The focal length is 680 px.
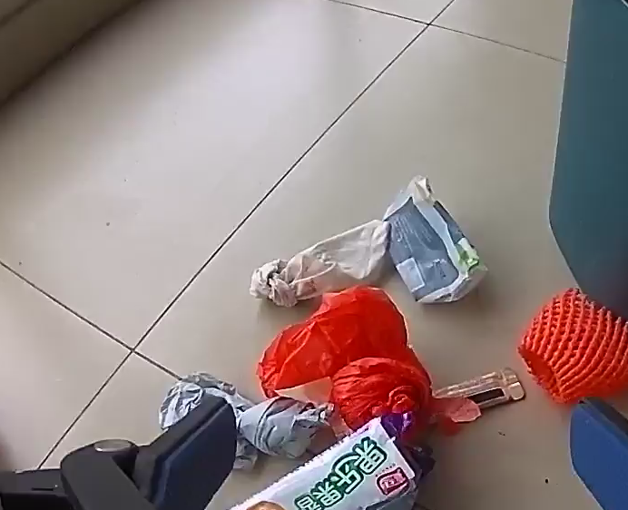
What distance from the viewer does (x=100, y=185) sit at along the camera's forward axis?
751 mm

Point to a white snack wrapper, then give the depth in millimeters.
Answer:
(310, 505), 426 millimeters

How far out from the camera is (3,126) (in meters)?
0.858

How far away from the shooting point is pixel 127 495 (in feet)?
0.278

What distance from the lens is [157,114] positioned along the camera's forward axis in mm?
824

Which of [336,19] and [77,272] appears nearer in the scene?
[77,272]

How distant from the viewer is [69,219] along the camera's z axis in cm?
72.0

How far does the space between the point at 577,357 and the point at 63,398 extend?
0.445m

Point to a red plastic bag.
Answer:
(347,350)

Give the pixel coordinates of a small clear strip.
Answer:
(485, 391)

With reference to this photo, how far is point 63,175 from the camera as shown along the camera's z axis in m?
0.770

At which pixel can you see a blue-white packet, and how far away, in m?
[435,246], 0.600 m

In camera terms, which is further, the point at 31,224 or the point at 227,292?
the point at 31,224

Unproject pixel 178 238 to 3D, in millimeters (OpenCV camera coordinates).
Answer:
(-140, -17, 684)

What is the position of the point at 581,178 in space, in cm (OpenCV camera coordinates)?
(21.8, -6.3, 51.9)

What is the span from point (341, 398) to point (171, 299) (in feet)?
0.740

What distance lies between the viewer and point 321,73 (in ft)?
2.758

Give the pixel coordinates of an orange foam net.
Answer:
(584, 359)

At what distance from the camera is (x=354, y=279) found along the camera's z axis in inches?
23.97

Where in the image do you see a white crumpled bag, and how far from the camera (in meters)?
(319, 264), 0.605 meters

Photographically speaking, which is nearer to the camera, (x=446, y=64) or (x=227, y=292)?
(x=227, y=292)

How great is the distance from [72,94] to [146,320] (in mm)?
423

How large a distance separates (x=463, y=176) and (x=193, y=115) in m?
0.341
